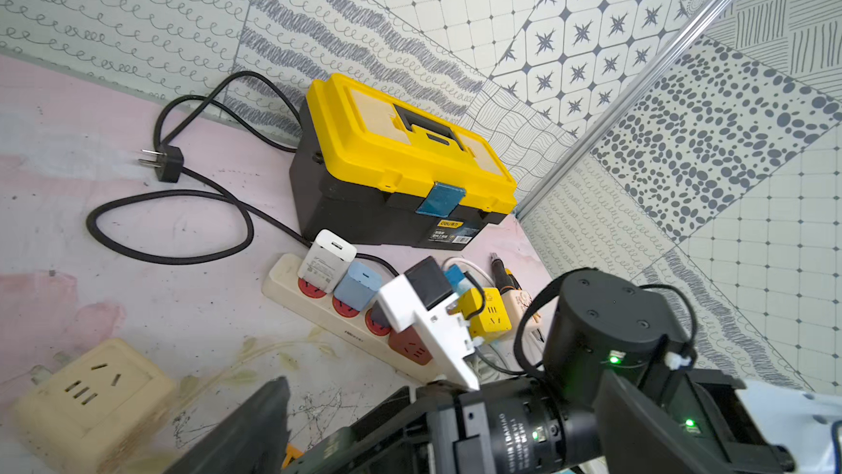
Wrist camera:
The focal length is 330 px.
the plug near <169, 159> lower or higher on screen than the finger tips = higher
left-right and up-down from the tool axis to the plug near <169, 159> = 32 centimeters to the left, 3 centimeters down
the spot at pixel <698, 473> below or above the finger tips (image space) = below
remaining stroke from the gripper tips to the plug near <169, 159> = 30 centimeters
